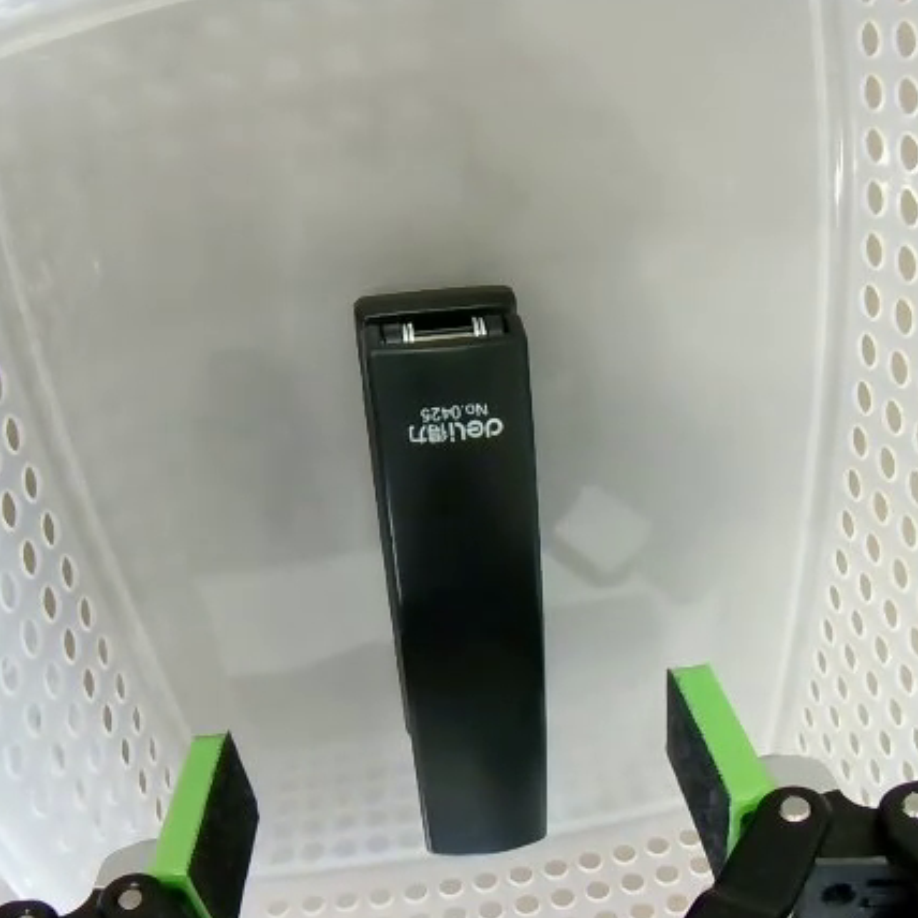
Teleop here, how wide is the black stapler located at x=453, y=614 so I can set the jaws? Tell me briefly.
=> The black stapler located at x=453, y=614: about 27 millimetres.
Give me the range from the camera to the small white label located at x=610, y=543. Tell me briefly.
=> 191 millimetres from the camera.
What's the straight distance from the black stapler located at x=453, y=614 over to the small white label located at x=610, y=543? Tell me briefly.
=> Roughly 67 millimetres.
